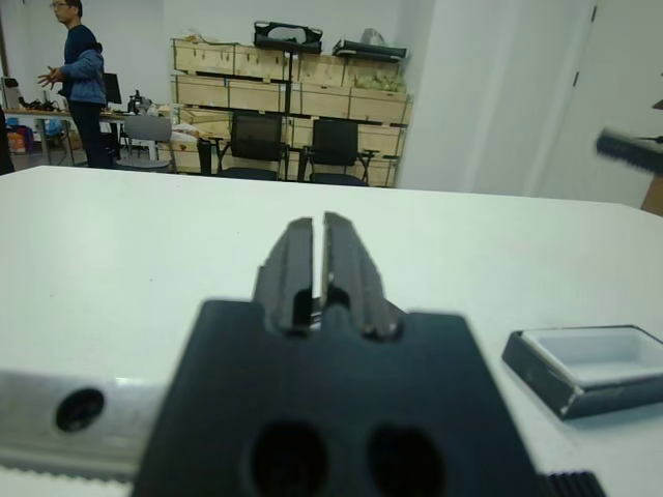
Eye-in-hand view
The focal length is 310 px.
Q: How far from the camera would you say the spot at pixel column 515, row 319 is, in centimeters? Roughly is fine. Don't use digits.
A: twenty-four centimetres
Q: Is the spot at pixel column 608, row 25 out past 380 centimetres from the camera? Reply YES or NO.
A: NO
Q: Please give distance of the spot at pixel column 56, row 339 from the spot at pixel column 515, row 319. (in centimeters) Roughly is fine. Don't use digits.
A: thirty-two centimetres
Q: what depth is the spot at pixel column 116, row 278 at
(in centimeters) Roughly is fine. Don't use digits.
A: twenty-five centimetres
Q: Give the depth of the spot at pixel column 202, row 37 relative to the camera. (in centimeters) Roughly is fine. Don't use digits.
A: three hundred one centimetres
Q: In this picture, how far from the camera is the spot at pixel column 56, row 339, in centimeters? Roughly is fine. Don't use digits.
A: eighteen centimetres
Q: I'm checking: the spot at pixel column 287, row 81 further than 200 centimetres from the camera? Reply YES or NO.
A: YES
